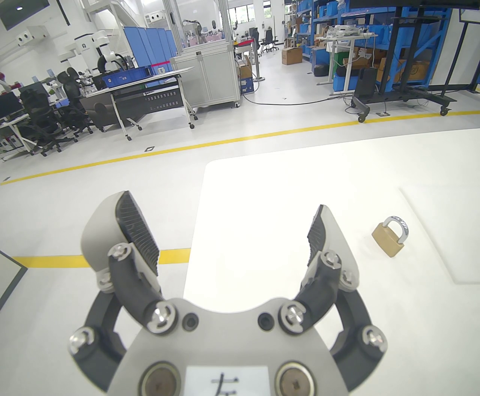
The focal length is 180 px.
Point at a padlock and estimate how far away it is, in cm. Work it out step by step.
Location: (387, 239)
Opposite edges: (380, 223), (403, 245)
Span in pixels = √((403 − 380)² + (245 − 223)²) = 32 px
Real span ≈ 4.3 cm
Distance = focal length × real span / span in pixels = 180 × 4.3 / 32 = 24.2 cm
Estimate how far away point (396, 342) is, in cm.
19.5
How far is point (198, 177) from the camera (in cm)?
171.7
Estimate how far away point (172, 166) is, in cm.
194.0
